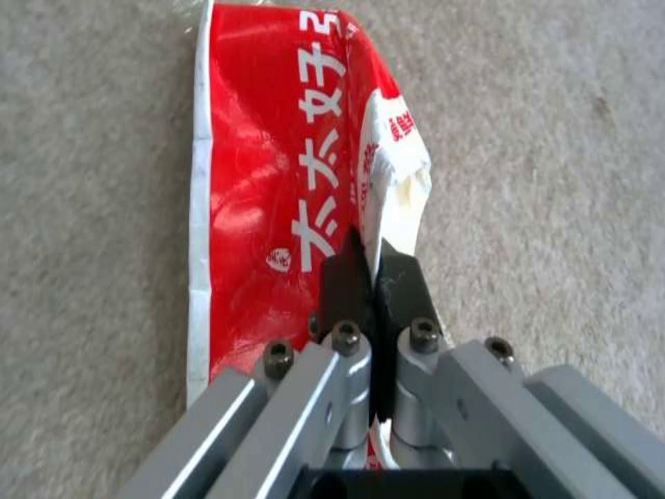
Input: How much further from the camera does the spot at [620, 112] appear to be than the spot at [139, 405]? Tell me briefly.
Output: Approximately 182 mm.
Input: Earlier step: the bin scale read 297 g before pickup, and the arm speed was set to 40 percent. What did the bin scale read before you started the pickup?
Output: 297 g
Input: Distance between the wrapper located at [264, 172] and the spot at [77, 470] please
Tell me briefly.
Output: Just about 103 mm.
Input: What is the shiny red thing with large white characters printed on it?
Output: A crumpled plastic wrapper
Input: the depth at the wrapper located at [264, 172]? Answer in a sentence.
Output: That's 137 mm.
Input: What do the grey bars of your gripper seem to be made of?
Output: They seem to be made of metal.
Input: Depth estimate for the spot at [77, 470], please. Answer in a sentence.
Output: The spot at [77, 470] sits about 116 mm away.
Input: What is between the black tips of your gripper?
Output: The edge of the red and white wrapper is between your gripper's black tips.
